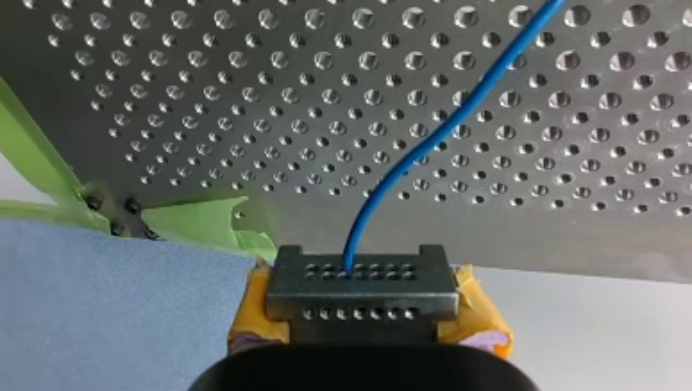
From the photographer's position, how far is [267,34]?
236 millimetres

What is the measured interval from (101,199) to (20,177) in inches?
2.36

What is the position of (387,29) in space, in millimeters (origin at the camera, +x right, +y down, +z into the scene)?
(17, -68, 223)

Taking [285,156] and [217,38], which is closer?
[217,38]

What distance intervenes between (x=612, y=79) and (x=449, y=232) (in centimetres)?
13.2

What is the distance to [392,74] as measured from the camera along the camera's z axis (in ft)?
0.787

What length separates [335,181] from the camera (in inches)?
12.01

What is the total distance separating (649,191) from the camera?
0.265m

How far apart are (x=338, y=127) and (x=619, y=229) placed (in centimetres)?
16.2

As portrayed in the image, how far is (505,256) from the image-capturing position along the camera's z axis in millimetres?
330

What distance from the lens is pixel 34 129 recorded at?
31.9 cm

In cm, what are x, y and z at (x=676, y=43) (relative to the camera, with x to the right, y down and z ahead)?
(12.4, -5.7, 20.3)

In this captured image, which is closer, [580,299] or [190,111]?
[190,111]

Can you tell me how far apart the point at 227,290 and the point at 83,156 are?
0.615ft

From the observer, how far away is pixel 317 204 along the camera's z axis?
32.6 centimetres

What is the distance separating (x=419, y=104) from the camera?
252mm

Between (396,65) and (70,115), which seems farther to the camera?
(70,115)

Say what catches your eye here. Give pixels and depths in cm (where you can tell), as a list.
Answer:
- perforated table [194, 90]: 27.0 cm
- blue cable [433, 143]
